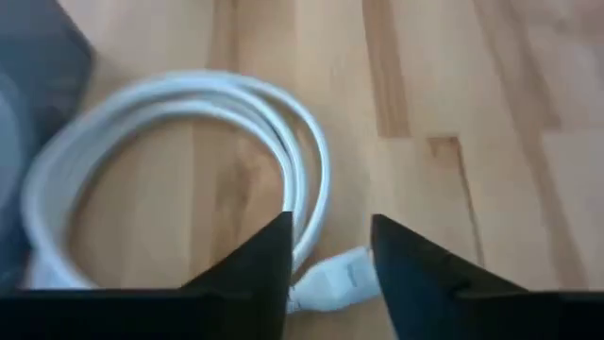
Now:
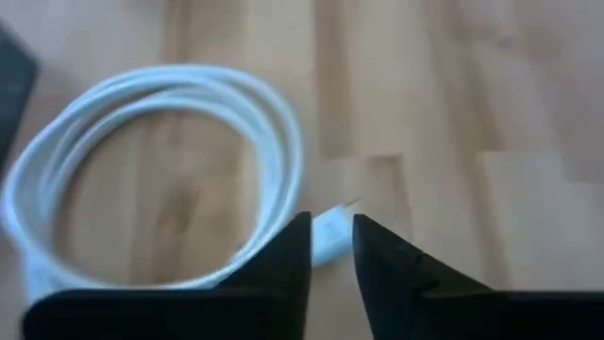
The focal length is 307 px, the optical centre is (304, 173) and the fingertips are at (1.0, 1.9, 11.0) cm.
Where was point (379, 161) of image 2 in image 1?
[436, 141]
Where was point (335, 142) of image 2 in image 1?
[391, 124]
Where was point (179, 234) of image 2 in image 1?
[239, 211]
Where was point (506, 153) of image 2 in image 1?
[567, 130]
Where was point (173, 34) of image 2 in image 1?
[221, 32]
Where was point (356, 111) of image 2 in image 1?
[410, 94]
